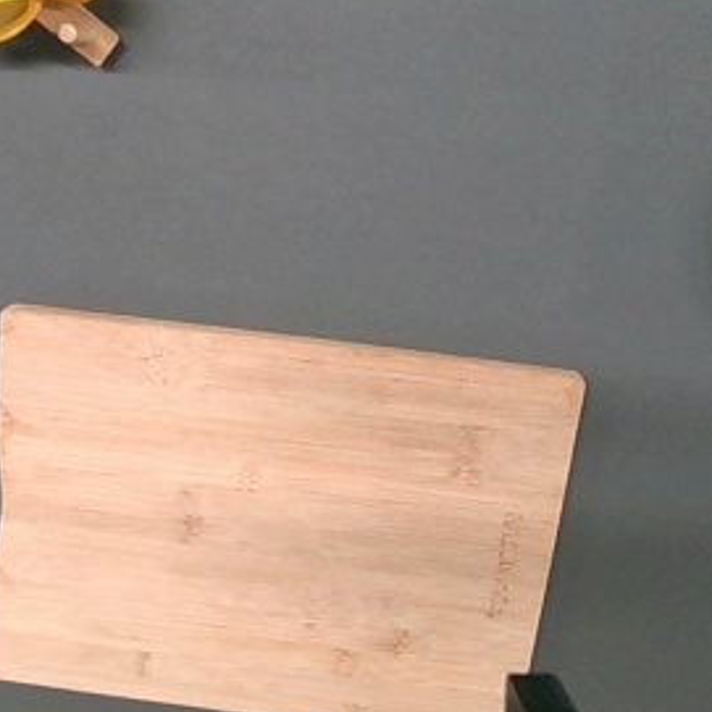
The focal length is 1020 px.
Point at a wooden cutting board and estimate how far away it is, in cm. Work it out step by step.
Position in the image: (258, 524)
Endpoints: (1, 492), (551, 560)
Size in the image = √((551 − 1)² + (560 − 492)²) = 554 px
Real size ≈ 32.7 cm
Distance from the camera = focal length × real size ÷ size in the image = 1020 × 32.7 ÷ 554 = 60.2 cm
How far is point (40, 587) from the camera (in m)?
0.622
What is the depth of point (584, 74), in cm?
54.0
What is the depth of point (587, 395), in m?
0.582
